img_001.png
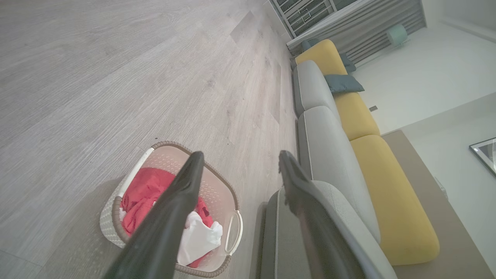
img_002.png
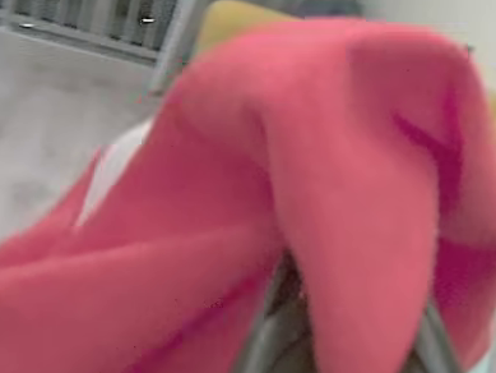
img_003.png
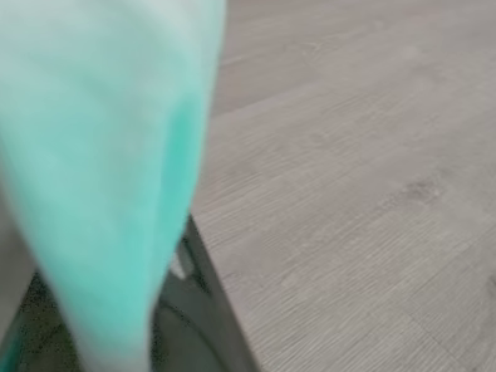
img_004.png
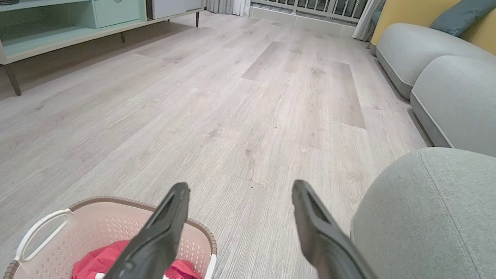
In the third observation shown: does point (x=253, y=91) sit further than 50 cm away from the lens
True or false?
True.
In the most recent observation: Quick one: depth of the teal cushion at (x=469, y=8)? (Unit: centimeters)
Roughly 212 cm.
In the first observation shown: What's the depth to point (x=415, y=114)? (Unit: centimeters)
Roughly 209 cm.
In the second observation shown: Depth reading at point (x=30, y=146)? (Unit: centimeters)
Roughly 238 cm.
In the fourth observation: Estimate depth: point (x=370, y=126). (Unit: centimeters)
Roughly 134 cm.
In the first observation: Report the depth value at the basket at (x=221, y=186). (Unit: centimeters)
Roughly 55 cm.
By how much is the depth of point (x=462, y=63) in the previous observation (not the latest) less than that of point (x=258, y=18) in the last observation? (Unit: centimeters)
243 cm.
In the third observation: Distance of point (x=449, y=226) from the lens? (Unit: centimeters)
Roughly 99 cm.
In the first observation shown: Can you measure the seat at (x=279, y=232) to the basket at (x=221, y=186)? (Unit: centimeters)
Roughly 32 cm.
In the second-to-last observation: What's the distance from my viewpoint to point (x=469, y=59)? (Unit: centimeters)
Roughly 142 cm.
